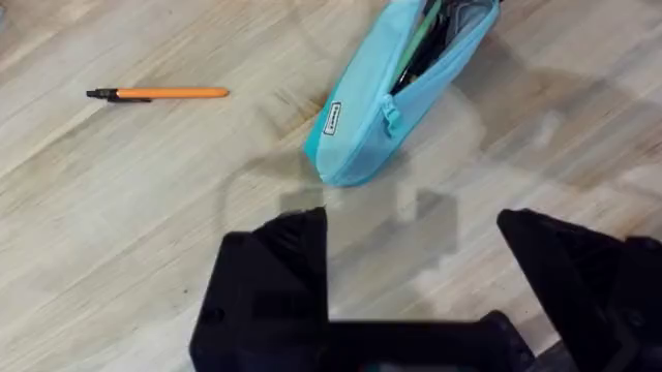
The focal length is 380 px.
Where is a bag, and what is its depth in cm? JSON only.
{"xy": [368, 118], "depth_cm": 32.1}
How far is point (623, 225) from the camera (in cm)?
41.7
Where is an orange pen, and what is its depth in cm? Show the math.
Position in the image: (118, 94)
Edges: (87, 95), (227, 95)
Apparent span = 227 - 87 = 140 px
True span: about 14.5 cm
Distance from the camera = focal length * true span / apparent span = 380 * 14.5 / 140 = 39.4 cm
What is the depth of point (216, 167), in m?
0.404
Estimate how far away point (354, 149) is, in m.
0.326
